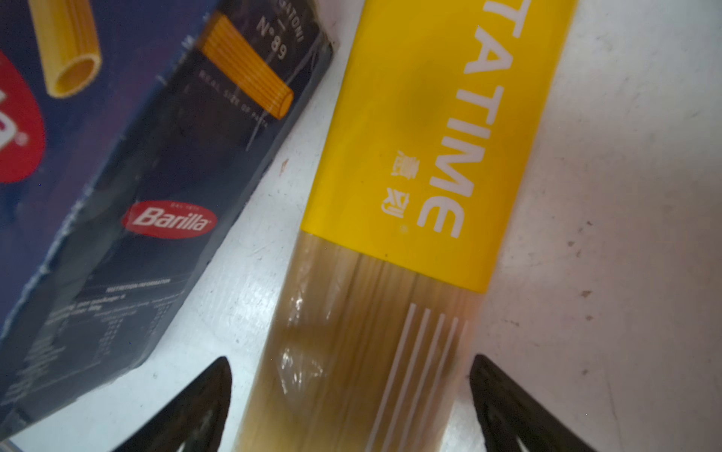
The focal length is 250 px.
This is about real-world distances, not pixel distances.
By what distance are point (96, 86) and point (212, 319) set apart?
0.11 m

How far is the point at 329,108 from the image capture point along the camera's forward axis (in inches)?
5.02

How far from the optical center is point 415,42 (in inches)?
3.65

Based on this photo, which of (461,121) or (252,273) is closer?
(461,121)

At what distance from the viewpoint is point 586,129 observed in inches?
4.28

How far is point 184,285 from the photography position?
0.13 meters

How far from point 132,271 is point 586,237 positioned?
183mm

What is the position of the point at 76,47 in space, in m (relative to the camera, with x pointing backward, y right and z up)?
(-0.074, -0.079, 0.049)

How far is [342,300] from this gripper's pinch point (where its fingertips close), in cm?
2.3

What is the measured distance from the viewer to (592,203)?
10.8 centimetres

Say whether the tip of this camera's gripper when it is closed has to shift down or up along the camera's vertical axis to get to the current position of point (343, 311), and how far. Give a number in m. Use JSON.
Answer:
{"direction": "up", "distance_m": 0.019}

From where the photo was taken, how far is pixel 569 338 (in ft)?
0.35

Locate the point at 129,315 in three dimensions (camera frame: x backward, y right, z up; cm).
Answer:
(-10.5, -9.0, -3.5)

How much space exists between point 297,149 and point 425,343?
0.333ft

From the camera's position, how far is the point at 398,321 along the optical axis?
0.10 metres

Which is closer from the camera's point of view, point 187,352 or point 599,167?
point 599,167

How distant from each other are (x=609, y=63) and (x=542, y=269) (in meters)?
0.09

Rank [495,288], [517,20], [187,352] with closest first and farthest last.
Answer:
[517,20]
[495,288]
[187,352]

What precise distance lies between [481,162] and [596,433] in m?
0.12

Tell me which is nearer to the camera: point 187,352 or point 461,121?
point 461,121

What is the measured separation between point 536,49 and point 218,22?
110mm

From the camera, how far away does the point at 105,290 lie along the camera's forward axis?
0.09 m

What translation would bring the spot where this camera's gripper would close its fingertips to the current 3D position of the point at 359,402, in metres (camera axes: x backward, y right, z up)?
(-0.002, 0.006, -0.013)

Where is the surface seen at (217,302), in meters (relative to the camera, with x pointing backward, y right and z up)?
(-0.136, -0.069, -0.039)

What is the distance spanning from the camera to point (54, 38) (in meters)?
0.07

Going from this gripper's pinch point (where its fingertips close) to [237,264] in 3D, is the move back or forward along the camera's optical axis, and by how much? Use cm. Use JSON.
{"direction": "forward", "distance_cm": 4.0}

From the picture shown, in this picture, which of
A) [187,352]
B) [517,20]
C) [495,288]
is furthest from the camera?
[187,352]
